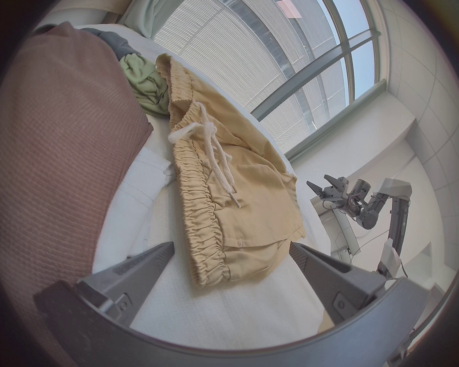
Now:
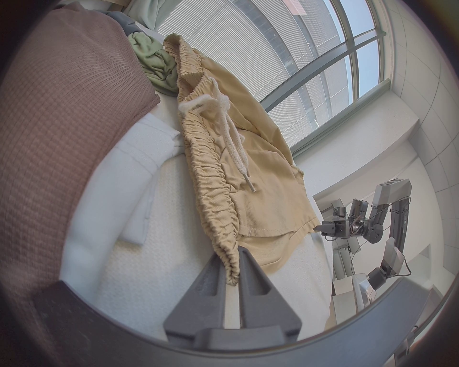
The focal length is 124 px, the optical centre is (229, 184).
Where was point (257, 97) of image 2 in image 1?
[254, 102]
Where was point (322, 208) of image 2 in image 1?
[320, 212]
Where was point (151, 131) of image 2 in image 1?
[145, 168]
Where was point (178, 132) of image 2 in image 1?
[169, 163]
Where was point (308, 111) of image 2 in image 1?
[305, 114]
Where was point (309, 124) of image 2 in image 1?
[306, 126]
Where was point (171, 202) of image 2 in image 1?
[164, 226]
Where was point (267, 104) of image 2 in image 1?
[265, 107]
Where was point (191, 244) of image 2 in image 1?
[180, 257]
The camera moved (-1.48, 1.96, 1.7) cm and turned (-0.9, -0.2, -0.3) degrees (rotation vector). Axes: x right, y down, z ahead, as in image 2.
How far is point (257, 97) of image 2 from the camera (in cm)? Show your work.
Same point in image 1: (254, 102)
Lens distortion: too large to triangulate
Depth by eye ≈ 120.6 cm
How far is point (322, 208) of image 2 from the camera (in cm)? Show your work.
Same point in image 1: (320, 212)
Lens distortion: too large to triangulate
Depth by eye ≈ 211.6 cm
